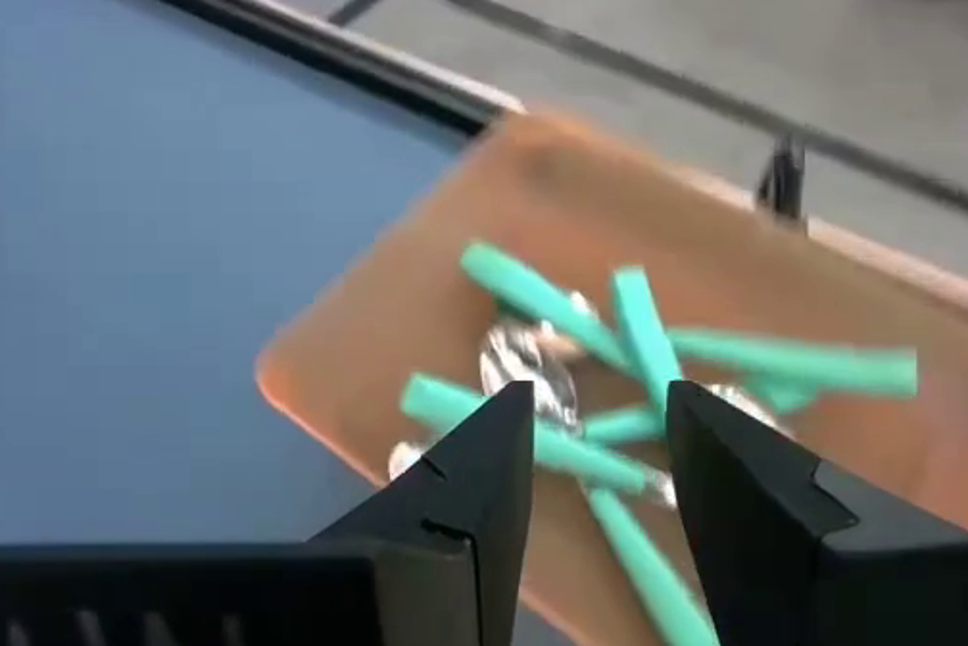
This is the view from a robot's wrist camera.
For alignment with the teal handle located at 496,272, the direction of travel is left.
Measured sideways from the fingers, the position of the orange tray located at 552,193 is 13 mm left.
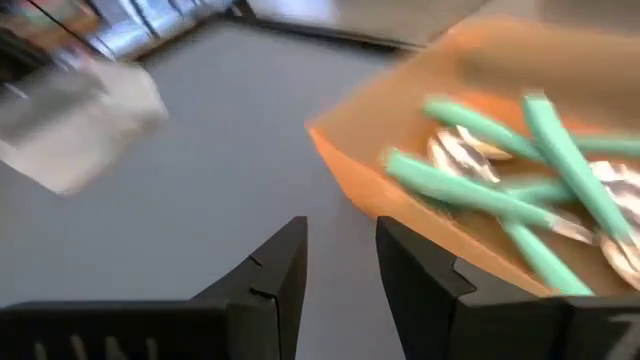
For alignment with the teal handle located at 565,158, the direction of travel is right.
